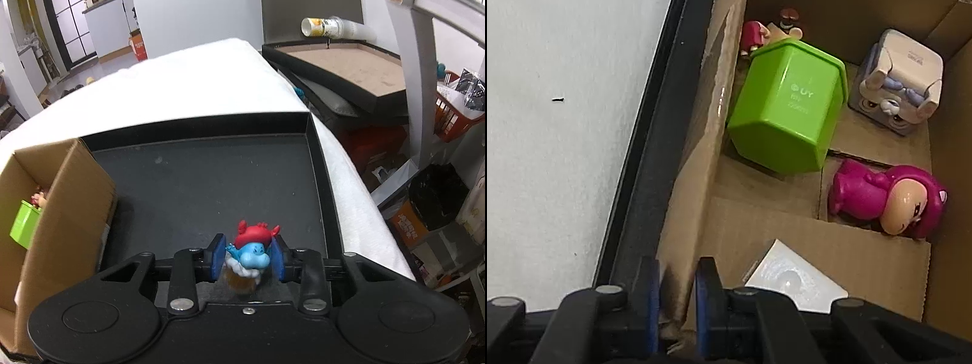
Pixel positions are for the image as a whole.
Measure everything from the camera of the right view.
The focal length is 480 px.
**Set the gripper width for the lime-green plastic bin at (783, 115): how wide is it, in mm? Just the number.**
49

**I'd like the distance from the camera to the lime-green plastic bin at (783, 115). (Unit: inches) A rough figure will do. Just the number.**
8

